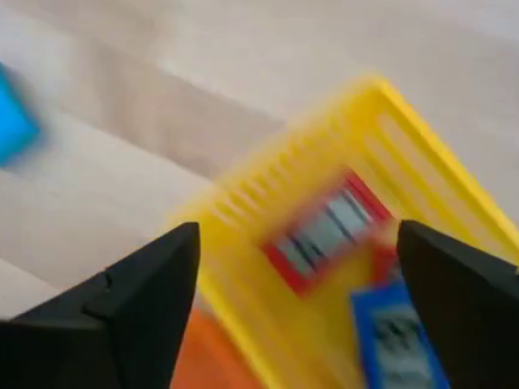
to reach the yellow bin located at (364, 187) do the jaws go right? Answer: Yes
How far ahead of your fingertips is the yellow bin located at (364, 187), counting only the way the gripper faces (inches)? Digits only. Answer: 3.6
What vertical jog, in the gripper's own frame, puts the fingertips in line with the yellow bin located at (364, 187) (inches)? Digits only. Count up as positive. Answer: -0.9
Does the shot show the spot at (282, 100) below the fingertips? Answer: No
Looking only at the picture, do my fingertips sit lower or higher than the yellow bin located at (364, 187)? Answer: Lower
